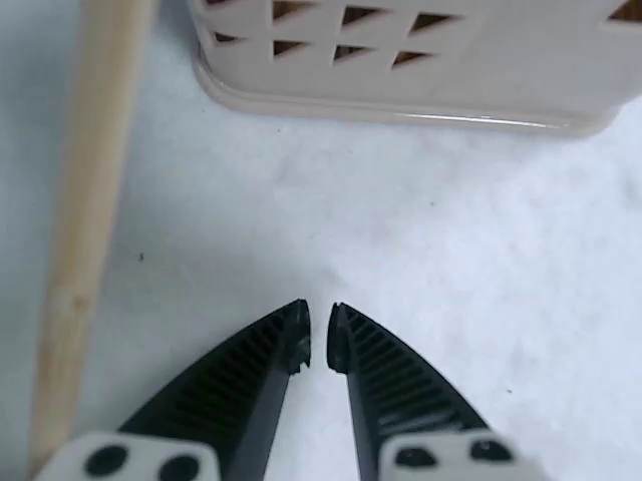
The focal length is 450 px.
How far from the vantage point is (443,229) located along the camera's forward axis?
17.5 centimetres

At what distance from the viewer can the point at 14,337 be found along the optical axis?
0.154m

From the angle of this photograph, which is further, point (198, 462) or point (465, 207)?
point (465, 207)

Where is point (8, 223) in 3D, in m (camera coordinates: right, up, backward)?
(-0.112, 0.006, -0.157)

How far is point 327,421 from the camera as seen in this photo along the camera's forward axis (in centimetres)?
15.9

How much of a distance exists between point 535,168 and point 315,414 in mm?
128

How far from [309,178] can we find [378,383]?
95 mm

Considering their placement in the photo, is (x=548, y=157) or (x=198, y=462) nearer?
(x=198, y=462)

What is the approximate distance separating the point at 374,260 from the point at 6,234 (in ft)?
0.426

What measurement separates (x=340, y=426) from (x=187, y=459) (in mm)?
95

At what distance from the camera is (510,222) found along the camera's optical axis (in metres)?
0.179

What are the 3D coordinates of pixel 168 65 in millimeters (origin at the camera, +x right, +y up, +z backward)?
(-62, 66, -171)

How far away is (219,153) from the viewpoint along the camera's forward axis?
0.170m

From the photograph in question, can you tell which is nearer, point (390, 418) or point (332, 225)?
point (390, 418)

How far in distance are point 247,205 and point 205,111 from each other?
39 mm

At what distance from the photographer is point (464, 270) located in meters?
0.174

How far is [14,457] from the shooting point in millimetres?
149

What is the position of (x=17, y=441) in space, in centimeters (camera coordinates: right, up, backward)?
(-10.5, -6.7, -15.0)

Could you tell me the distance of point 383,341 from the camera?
111 millimetres

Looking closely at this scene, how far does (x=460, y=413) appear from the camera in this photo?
8.9 centimetres
